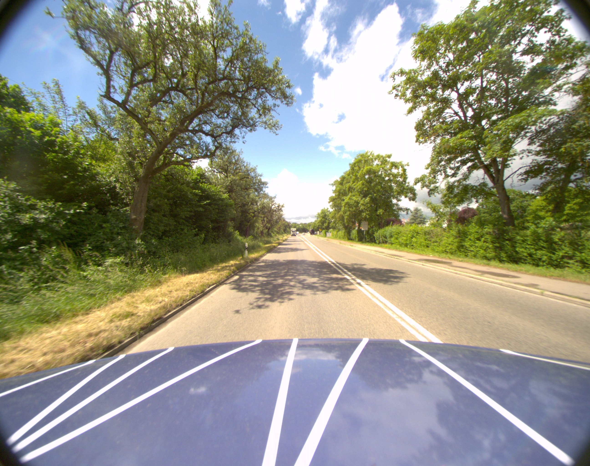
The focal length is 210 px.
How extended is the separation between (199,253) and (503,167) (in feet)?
53.0

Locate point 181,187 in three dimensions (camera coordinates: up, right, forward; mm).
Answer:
(2863, -6904, 12511)

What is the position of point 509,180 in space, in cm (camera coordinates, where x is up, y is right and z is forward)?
(282, 1089, 1060)

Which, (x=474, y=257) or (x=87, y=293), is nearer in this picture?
(x=87, y=293)

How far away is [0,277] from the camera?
466cm

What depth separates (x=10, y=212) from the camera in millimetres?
5637

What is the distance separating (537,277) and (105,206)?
17.1m

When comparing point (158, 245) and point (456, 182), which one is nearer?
point (158, 245)

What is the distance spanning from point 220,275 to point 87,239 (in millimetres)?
4633

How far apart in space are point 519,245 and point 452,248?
12.3 ft

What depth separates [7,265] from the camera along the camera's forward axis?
509 cm

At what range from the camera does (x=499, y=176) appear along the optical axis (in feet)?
34.3

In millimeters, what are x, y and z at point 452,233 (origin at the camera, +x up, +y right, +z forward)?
(105, 9917, 13159)

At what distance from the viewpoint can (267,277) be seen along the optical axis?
26.4 feet

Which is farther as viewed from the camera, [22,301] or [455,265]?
[455,265]

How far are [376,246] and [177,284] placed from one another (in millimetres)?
19669

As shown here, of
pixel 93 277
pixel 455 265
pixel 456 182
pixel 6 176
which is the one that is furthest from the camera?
pixel 456 182

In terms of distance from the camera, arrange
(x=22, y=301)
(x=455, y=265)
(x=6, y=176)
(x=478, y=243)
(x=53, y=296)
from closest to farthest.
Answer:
(x=22, y=301)
(x=53, y=296)
(x=6, y=176)
(x=455, y=265)
(x=478, y=243)

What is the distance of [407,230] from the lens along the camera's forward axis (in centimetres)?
1905

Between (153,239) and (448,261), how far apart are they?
15.1 m

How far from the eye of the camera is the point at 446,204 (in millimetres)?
14263

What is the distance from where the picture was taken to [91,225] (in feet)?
23.8

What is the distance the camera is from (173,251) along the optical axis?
10.9 m
